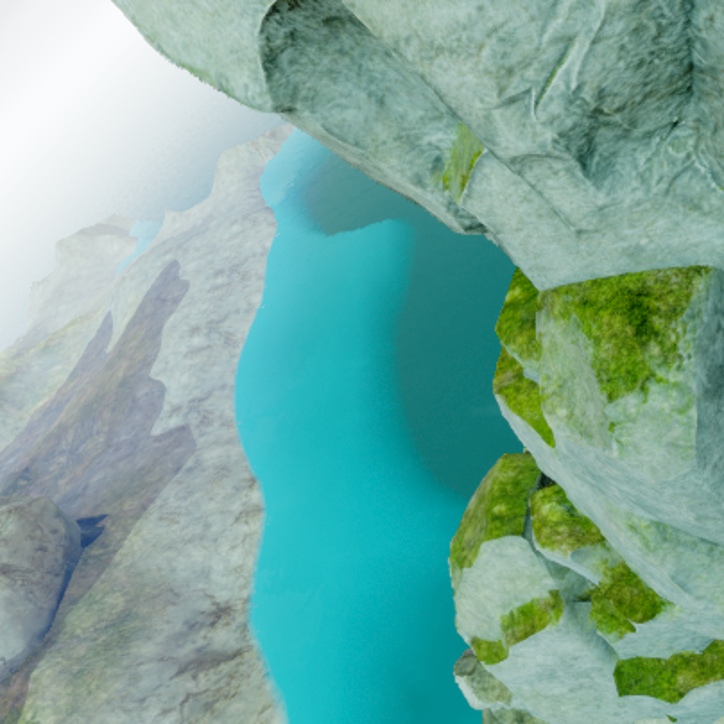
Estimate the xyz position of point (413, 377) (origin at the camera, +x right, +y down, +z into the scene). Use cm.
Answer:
(359, 101, 3817)

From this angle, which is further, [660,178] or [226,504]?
[226,504]

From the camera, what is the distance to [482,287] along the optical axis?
148 feet

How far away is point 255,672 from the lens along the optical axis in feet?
84.1

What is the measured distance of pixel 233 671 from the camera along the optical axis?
25979 millimetres

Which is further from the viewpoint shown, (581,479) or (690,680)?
(690,680)

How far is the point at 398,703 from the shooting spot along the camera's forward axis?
78.1 ft

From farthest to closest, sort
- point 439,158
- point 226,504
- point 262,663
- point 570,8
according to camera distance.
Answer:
point 226,504
point 262,663
point 439,158
point 570,8

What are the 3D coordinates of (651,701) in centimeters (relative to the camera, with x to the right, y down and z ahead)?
(580, 679, 1080)

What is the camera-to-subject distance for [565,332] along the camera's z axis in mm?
5080

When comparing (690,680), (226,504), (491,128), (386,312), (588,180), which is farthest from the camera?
(386,312)

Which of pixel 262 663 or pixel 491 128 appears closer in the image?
pixel 491 128

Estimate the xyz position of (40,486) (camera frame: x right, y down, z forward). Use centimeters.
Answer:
(-2290, 903, 4503)

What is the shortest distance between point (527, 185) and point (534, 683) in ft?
39.3

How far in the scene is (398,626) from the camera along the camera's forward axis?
25025mm

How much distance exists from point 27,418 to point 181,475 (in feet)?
109

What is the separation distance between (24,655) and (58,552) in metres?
4.77

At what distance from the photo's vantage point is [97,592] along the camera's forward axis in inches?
1165

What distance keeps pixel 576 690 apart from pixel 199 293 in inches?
1767

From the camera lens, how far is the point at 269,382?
41405 mm

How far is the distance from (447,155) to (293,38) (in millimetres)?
1472

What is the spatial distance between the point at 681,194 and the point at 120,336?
57.2 meters

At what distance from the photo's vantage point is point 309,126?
15.1 feet
